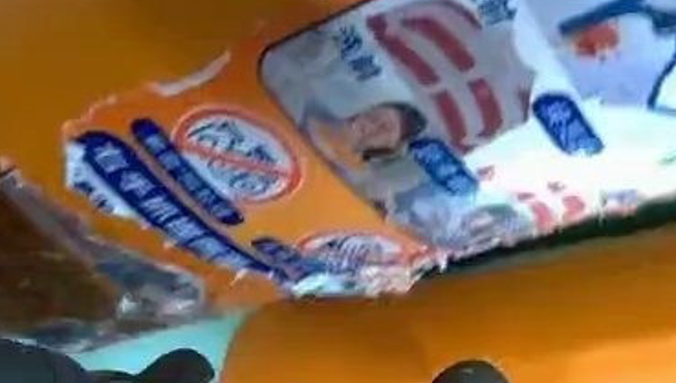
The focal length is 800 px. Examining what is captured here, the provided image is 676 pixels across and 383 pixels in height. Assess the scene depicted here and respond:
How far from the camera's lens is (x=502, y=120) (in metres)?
0.086

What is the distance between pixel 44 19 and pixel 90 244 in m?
0.035

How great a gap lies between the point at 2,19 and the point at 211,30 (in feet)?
0.094

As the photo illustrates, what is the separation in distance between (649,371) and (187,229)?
0.368 ft

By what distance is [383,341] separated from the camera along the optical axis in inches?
8.38

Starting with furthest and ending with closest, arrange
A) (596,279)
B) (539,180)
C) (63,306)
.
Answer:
(596,279) > (63,306) > (539,180)

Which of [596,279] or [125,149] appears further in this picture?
[596,279]

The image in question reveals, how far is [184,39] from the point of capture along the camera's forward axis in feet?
0.287

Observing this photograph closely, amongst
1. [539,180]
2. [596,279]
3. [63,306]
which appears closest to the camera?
[539,180]

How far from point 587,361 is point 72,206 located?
0.121m

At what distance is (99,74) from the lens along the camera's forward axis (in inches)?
3.66

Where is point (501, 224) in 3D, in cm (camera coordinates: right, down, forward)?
(2.0, 0.4, 9.9)

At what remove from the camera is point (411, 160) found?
91 millimetres

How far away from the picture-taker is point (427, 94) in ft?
0.277

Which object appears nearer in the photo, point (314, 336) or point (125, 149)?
point (125, 149)

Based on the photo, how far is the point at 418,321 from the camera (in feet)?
0.688

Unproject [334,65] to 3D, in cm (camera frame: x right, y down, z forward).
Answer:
(-0.1, -1.3, 8.4)

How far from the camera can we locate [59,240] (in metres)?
0.114

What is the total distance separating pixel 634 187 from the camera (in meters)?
0.092

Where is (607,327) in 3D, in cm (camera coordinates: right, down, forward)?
(5.9, 3.0, 17.7)

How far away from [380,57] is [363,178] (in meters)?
0.017
